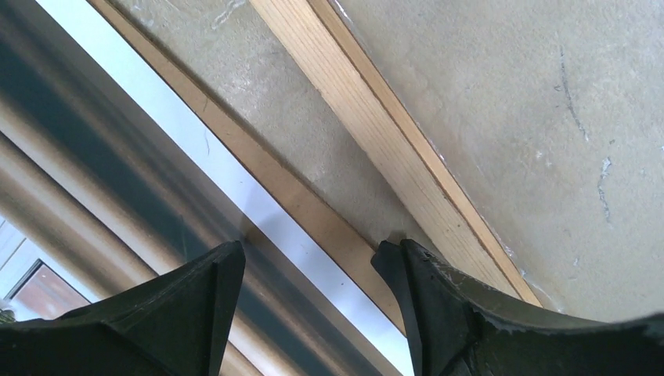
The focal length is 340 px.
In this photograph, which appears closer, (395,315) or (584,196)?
(584,196)

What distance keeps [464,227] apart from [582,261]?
52mm

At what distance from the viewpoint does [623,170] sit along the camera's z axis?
0.126 m

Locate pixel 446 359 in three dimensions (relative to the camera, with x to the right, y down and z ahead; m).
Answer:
(0.030, 0.046, 0.090)

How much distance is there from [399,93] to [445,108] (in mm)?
18

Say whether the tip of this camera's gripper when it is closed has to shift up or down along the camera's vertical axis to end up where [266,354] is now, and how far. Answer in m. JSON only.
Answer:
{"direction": "down", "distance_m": 0.064}

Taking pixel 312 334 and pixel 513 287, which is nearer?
pixel 513 287

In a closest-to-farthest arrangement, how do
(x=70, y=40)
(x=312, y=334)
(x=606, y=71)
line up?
(x=606, y=71) → (x=70, y=40) → (x=312, y=334)

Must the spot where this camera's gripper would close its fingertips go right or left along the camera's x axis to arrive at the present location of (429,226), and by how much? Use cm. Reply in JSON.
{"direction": "right", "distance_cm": 4.8}

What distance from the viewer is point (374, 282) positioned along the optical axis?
0.516ft

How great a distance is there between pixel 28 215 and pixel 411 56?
0.203 meters

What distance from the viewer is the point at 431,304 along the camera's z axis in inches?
4.11

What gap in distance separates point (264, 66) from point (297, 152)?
36 millimetres

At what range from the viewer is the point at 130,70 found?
0.137m

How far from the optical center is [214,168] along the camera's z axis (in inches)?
5.79

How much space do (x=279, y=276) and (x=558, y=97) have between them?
13.9cm

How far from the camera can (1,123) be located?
0.512 ft

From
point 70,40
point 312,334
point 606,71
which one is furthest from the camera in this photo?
point 312,334

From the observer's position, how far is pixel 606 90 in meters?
0.118

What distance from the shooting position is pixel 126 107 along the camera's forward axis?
144 mm

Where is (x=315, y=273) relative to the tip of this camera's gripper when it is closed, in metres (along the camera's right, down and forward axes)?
(-0.003, 0.014, 0.011)

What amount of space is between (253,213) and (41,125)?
0.348 feet

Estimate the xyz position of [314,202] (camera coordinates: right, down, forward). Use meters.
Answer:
(-0.010, 0.005, 0.147)

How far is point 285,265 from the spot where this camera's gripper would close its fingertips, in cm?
2.3

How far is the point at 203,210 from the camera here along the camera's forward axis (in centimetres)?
15.6

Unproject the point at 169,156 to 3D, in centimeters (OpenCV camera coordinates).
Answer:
(-7.4, -1.6, 14.8)

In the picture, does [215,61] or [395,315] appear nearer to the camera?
[215,61]
